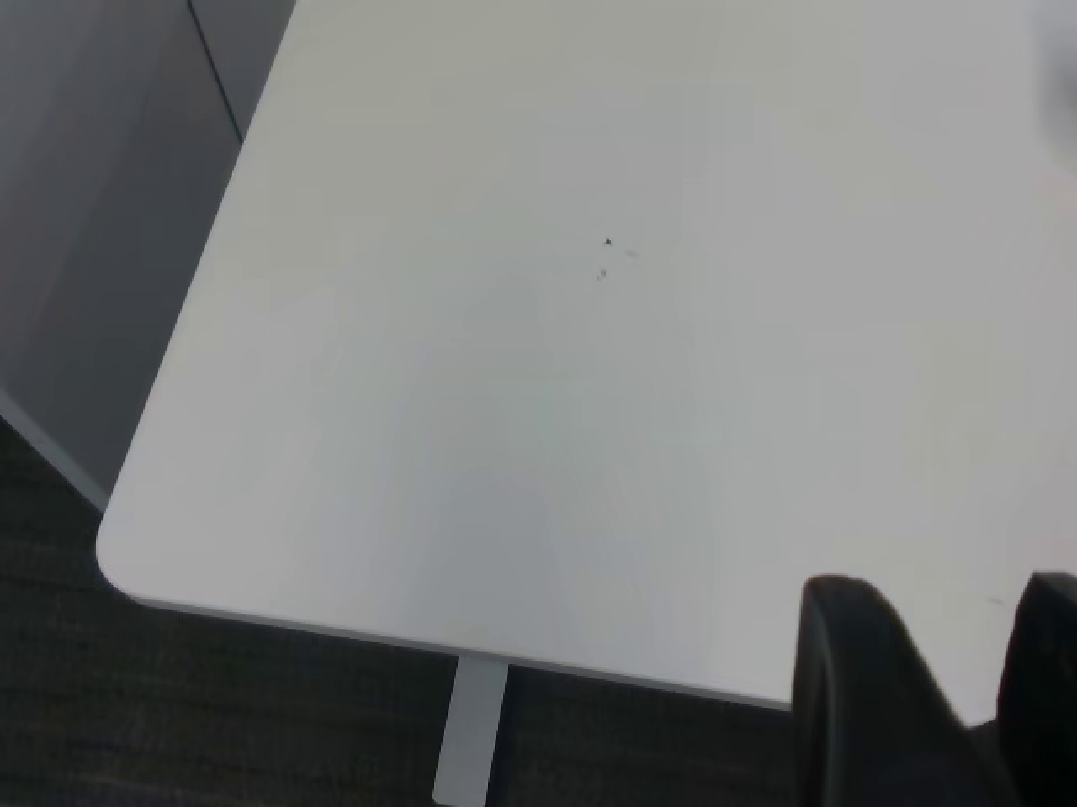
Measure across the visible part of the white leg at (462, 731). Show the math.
Physical size ≈ 5.5 cm
Opposite edges: (445, 729), (495, 737)
Apparent size = √((495 - 445)² + (737 - 729)²) = 51 px
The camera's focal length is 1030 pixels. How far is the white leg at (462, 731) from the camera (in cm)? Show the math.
Distance from the camera = focal length · physical size / apparent size = 1030 · 5.5 / 51 = 111.1 cm
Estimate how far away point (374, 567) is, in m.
0.494
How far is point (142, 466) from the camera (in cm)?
52.3
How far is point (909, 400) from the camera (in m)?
0.527
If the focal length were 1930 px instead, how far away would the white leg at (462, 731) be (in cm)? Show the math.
Distance from the camera = focal length · physical size / apparent size = 1930 · 5.5 / 51 = 208.1 cm
